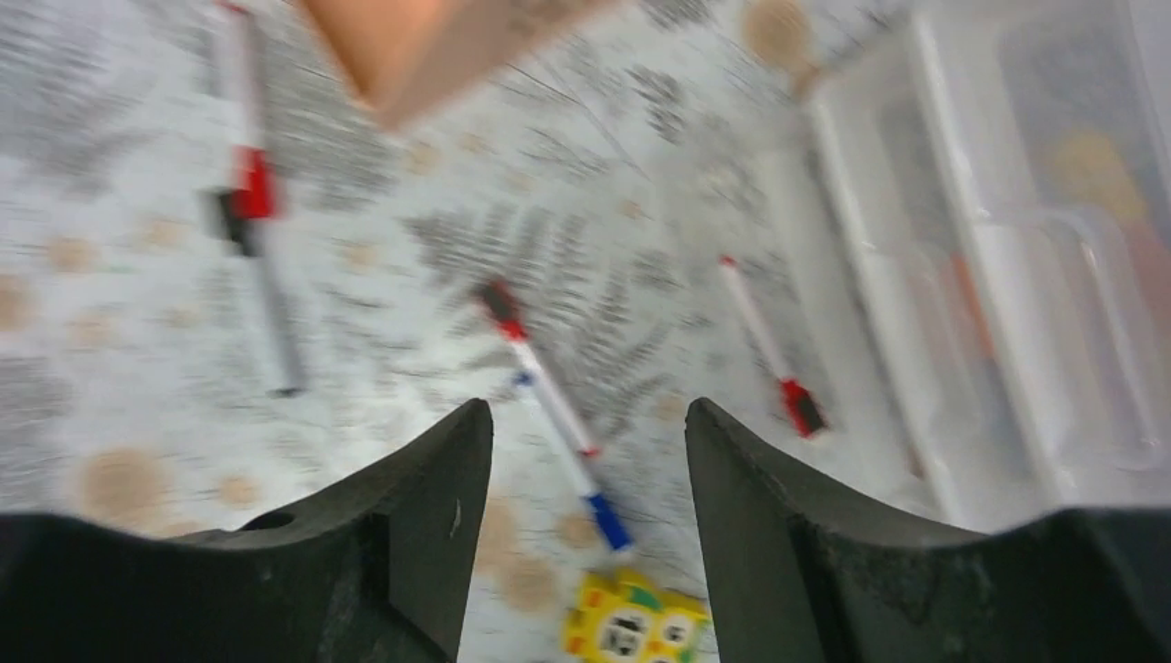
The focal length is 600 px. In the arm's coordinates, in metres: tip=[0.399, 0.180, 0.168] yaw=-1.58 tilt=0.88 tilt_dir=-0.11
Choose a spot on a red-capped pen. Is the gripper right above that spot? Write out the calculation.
Red-capped pen: pixel (767, 339)
Spot straight below the gripper: (552, 372)
Offset right in the picture: about 0.111 m
Offset up in the picture: about 0.017 m
Picture right, in the arm's axes = (cos(yaw), sin(yaw)) = (cos(-1.58), sin(-1.58)) = (-0.009, -1.000)
Picture up, in the arm's axes = (-sin(yaw), cos(yaw)) = (1.000, -0.009)
Move = offset right * picture right + offset up * picture up = 0.111 * (-0.009, -1.000) + 0.017 * (1.000, -0.009) = (0.016, -0.111) m
Goal = tip + move = (0.399, 0.180) + (0.016, -0.111) = (0.415, 0.069) m
Distance to move = sqrt(0.016^2 + (-0.111)^2) = 0.112 m
Lined up (within 0.02 m)? 0.112 >= 0.02, so no
